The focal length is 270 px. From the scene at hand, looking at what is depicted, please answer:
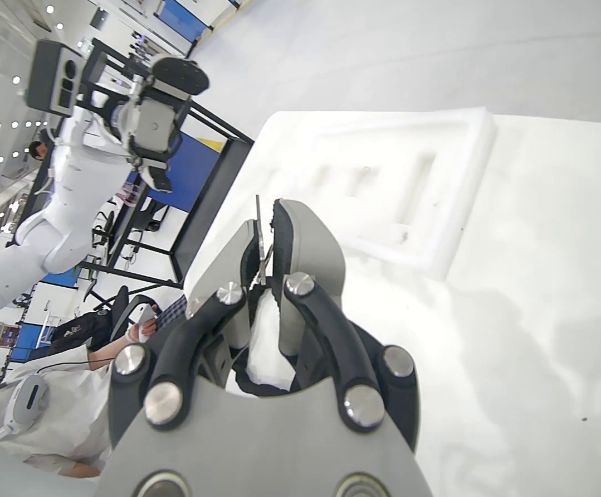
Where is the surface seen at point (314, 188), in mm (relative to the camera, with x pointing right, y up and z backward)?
(21, 108, -475)

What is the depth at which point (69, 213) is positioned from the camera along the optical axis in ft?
1.437

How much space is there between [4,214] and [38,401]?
612.7 cm

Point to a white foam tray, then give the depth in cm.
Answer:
(462, 170), 30.7 cm

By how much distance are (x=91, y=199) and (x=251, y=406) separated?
21.57 inches

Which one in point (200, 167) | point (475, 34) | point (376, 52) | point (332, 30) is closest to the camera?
point (475, 34)

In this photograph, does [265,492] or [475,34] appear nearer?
[265,492]

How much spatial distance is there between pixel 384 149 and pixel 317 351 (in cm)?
37.5

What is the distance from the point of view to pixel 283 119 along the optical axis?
668 mm

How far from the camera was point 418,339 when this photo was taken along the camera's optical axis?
0.328 meters

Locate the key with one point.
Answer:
(260, 237)

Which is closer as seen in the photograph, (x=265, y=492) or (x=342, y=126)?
(x=265, y=492)

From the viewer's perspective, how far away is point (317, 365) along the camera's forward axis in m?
0.079

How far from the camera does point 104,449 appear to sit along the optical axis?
760mm

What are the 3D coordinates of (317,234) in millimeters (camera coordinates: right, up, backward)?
(6, 6, -104)

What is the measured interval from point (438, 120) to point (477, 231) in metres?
0.147

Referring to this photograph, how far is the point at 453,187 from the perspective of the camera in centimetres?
30.9

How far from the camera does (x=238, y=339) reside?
8.9 centimetres

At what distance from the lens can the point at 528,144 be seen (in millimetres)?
291
